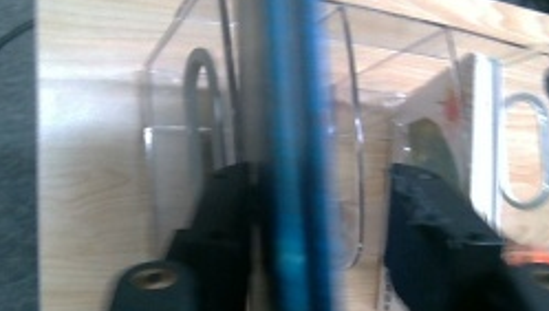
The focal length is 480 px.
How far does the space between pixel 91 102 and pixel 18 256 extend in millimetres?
663

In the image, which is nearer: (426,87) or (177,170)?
(177,170)

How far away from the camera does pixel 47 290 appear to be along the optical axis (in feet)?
0.942

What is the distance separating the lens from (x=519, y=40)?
0.544m

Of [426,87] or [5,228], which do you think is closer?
[426,87]

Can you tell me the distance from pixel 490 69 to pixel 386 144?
13.3 centimetres

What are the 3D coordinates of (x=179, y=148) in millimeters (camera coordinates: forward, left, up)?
(341, 67, 4)

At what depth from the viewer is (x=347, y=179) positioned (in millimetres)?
401

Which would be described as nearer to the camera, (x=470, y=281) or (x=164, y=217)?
(x=470, y=281)

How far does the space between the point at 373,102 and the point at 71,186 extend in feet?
0.850

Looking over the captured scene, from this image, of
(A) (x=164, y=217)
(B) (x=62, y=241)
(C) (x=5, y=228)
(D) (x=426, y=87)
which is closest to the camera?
(B) (x=62, y=241)

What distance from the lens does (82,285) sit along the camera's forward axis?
0.971 ft

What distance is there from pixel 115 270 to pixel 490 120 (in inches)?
10.13

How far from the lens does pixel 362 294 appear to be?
1.290 ft

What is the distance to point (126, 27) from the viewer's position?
33.8 cm

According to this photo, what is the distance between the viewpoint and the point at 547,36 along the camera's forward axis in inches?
22.49

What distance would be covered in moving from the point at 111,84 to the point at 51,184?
7.7 cm

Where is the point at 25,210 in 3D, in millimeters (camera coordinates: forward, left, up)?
(863, 454, -101)

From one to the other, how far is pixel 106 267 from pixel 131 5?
181 mm

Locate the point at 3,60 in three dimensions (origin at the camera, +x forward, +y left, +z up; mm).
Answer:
(894, 500, 174)

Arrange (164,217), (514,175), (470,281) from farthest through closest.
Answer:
1. (514,175)
2. (164,217)
3. (470,281)

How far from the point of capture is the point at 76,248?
299 millimetres

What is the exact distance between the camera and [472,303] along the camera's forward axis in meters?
0.077
